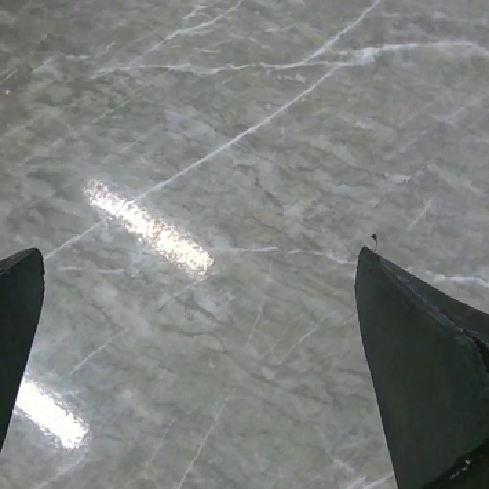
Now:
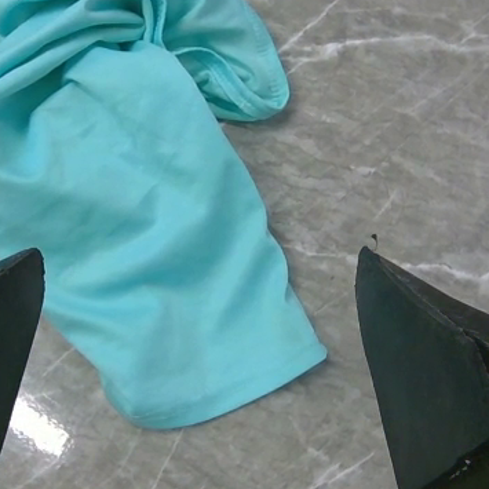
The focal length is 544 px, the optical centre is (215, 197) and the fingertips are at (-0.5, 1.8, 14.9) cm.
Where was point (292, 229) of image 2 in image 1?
[324, 236]
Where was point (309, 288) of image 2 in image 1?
[339, 297]
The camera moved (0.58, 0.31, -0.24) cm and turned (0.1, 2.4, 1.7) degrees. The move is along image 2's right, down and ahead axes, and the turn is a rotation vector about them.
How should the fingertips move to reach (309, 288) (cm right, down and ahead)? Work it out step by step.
In image 1: (339, 297)
Lens distortion: small
With the camera's turn undone = (339, 297) rotated by (-0.1, -2.4, -1.7) degrees = (318, 294)
Shift in x = 318 - 309 = 9 px, too small to triangulate
Depth by eye: about 35.8 cm
Right of the camera = (x - centre x) * depth / focal length = (309 - 215) * 35.8 / 544 = 6.2 cm
Down from the camera = (y - centre y) * depth / focal length = (288 - 197) * 35.8 / 544 = 6.0 cm
Offset = (right, down, depth) - fingertips = (6.2, 6.0, 35.8) - (-0.5, 1.8, 14.9) = (6.7, 4.2, 20.9) cm
Would closing now pinch that exact spot? no
